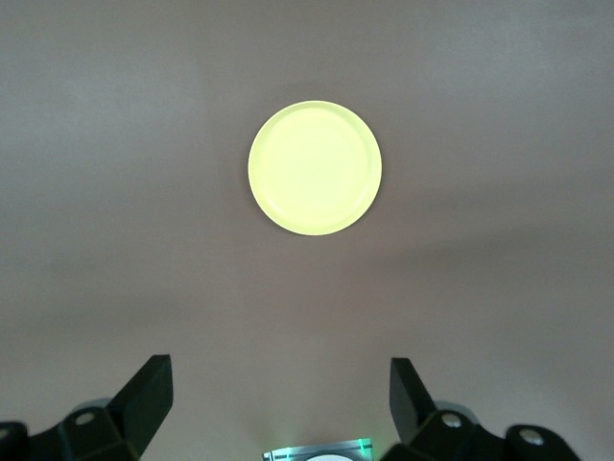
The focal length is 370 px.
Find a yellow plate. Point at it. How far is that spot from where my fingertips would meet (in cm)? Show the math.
Where the fingertips would meet: pixel (284, 367), depth ≈ 16.4 cm
Yellow plate: pixel (314, 165), depth ≈ 52.4 cm
Ahead = object depth − fingertip depth = 52.4 − 16.4 = 36.0 cm
Right of the fingertips ≈ 1.7 cm
Down from the fingertips ≈ -15.3 cm
Straight-line distance = √(ahead² + right² + down²) = √(36.0² + 1.7² + (-15.3)²) = 39.2 cm
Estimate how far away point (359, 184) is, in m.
0.531
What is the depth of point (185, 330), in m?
0.586
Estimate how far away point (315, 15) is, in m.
0.476
